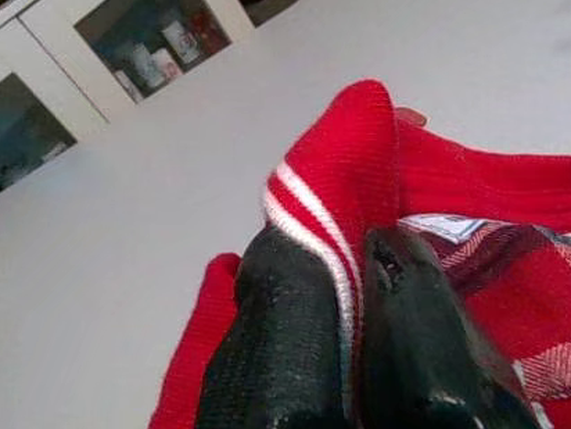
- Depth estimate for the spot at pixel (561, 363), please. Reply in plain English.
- The estimated depth of the spot at pixel (561, 363) from the camera is 8.4 centimetres.
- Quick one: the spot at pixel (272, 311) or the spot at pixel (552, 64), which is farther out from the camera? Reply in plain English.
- Given the spot at pixel (552, 64) and the spot at pixel (272, 311), the farther one from the lens is the spot at pixel (552, 64).
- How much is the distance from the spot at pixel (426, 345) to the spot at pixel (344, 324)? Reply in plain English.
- Between the spot at pixel (426, 345) and the spot at pixel (344, 324), the distance is 1.2 centimetres.
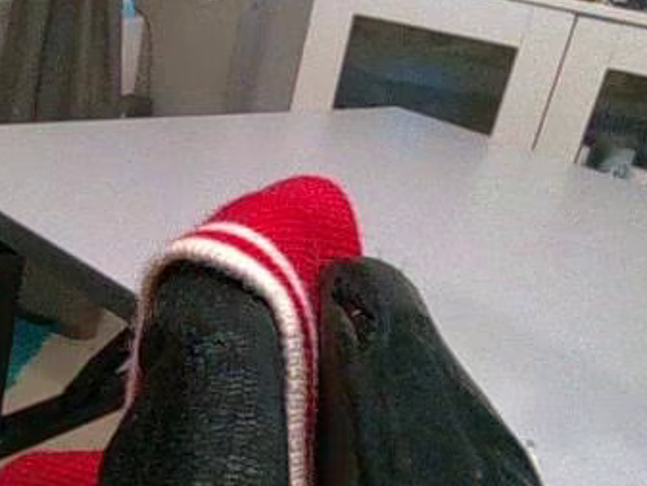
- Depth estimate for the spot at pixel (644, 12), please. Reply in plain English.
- The estimated depth of the spot at pixel (644, 12) from the camera is 119.4 centimetres.
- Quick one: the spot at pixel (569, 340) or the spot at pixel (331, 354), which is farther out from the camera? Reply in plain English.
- Given the spot at pixel (331, 354) and the spot at pixel (569, 340), the farther one from the lens is the spot at pixel (569, 340).
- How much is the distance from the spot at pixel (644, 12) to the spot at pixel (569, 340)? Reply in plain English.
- Between the spot at pixel (644, 12) and the spot at pixel (569, 340), the distance is 91.0 centimetres.
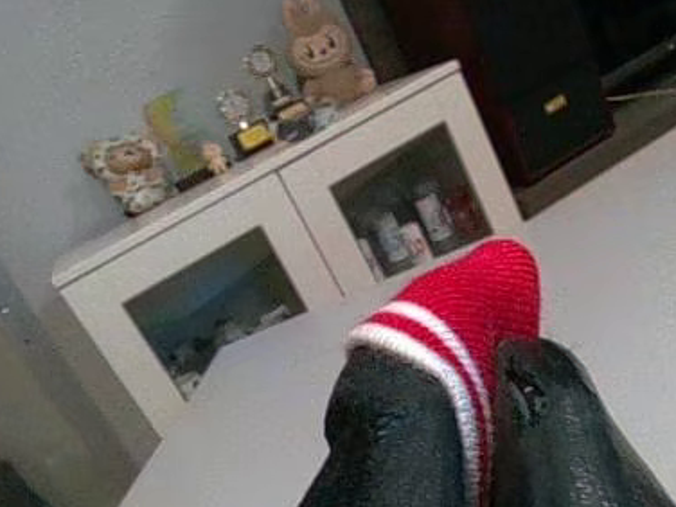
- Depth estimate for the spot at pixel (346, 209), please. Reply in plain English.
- The estimated depth of the spot at pixel (346, 209) from the camera is 129.3 centimetres.
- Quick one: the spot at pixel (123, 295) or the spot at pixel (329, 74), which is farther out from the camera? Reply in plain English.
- Given the spot at pixel (329, 74) and the spot at pixel (123, 295), the farther one from the lens is the spot at pixel (329, 74).
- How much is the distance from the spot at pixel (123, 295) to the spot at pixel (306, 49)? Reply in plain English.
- Between the spot at pixel (123, 295) and the spot at pixel (306, 49), the distance is 67.3 centimetres.
